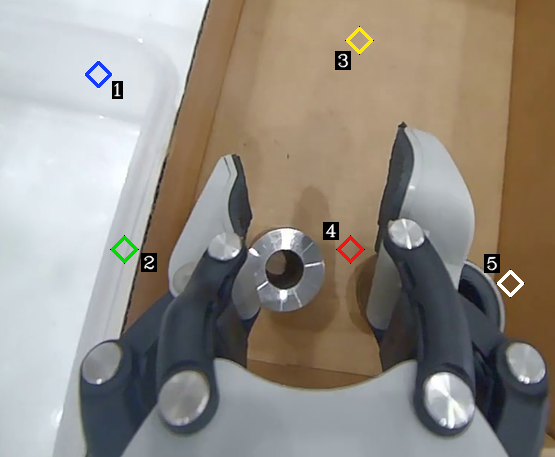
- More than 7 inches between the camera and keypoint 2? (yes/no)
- yes
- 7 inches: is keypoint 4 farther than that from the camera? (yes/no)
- yes
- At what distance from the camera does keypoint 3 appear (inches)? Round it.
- The z-distance from the camera to keypoint 3 is 9 inches.
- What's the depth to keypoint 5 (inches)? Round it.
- Relative to the camera, keypoint 5 sits at a depth of 8 inches.
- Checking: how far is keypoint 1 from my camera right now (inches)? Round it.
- The image puts keypoint 1 at a depth of 9 inches.
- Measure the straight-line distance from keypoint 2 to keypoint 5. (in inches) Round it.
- Keypoint 2 and keypoint 5 are 9 inches apart.
